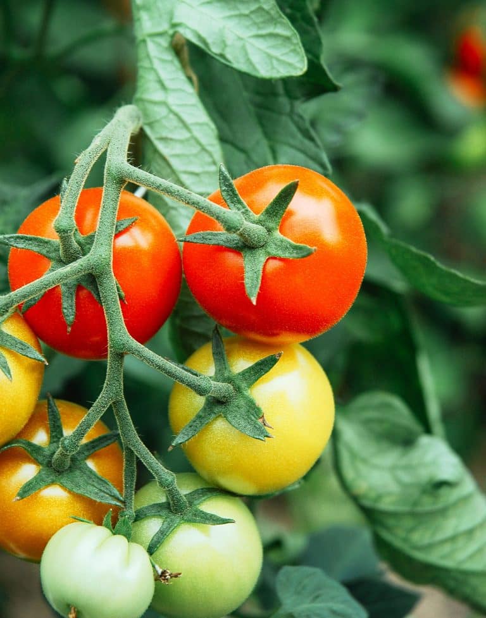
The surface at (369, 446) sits 18.6 inches from the camera.
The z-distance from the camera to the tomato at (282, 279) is 13.5 inches.
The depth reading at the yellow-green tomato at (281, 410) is 13.8 inches.
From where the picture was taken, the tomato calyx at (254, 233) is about 13.2 inches away.
